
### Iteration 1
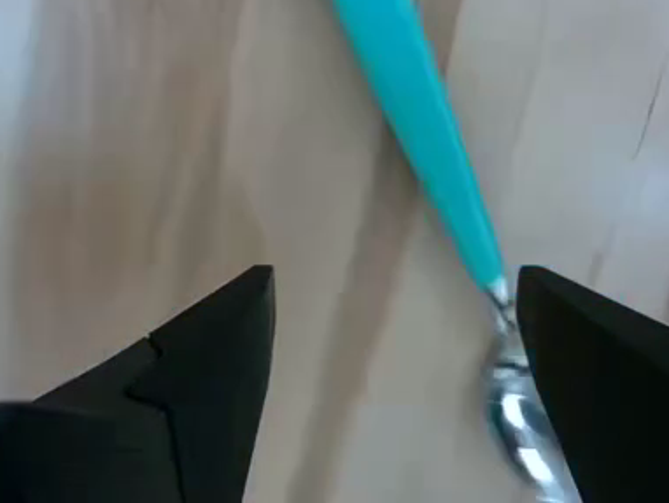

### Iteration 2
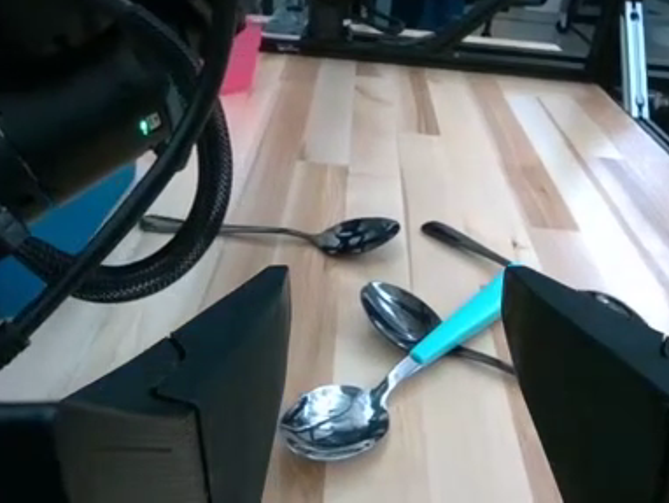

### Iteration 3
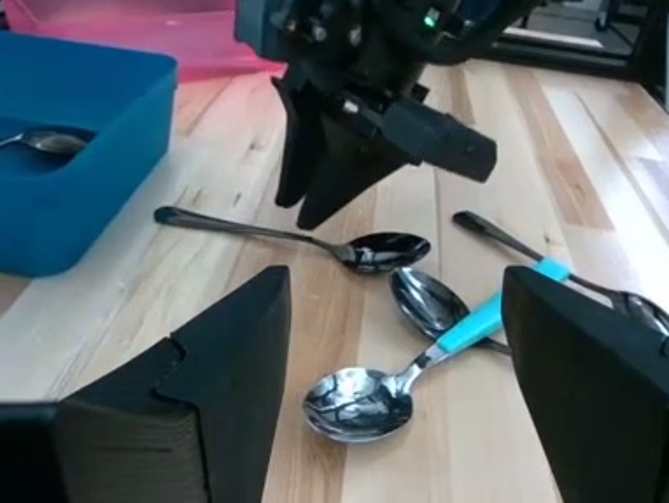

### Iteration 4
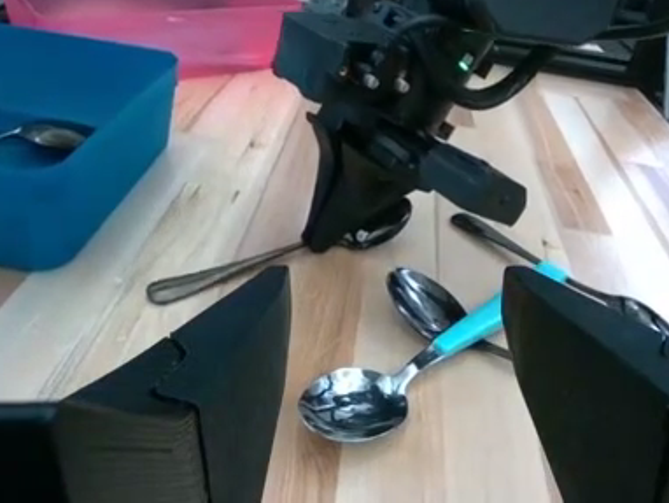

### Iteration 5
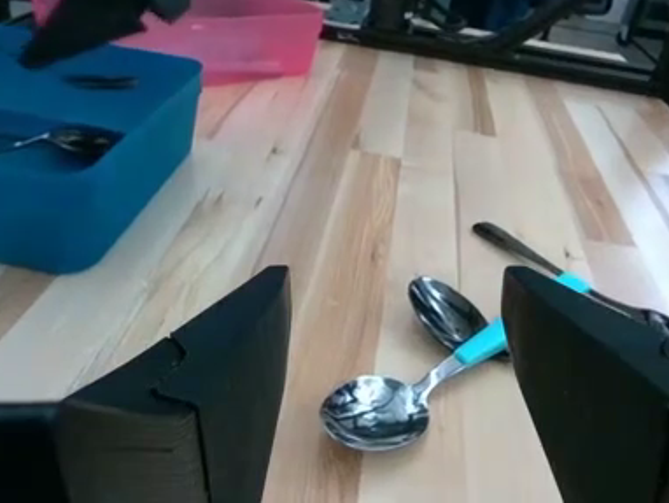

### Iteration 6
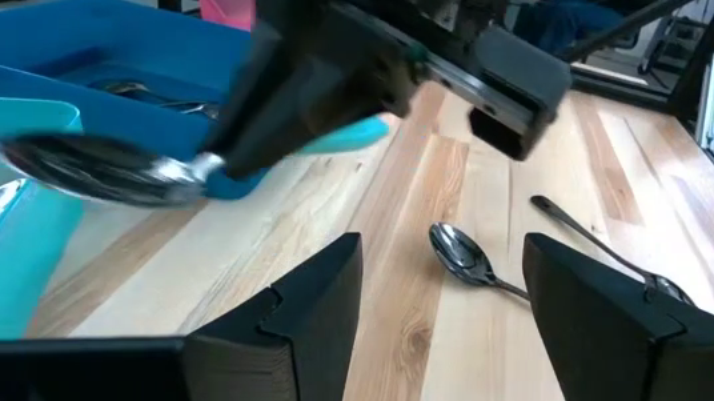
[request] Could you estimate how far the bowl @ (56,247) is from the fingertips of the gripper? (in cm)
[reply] 23.4
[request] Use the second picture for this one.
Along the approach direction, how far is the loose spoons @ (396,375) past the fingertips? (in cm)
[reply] 13.0
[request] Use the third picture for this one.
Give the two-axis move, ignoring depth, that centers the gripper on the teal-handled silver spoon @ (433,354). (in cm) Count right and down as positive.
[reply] (3.2, 11.0)
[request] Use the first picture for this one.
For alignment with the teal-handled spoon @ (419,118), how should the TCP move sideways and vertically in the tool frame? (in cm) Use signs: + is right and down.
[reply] (0.9, -2.3)
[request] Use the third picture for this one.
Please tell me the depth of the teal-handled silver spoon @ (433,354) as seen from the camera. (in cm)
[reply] 27.2
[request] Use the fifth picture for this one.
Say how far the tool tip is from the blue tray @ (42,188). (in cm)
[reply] 22.3
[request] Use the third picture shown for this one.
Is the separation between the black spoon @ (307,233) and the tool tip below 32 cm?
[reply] Yes.
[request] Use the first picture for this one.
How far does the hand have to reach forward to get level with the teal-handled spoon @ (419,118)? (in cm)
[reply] 5.1
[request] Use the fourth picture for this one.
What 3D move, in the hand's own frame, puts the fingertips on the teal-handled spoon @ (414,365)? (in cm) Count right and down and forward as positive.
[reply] (2.2, 11.2, 12.7)
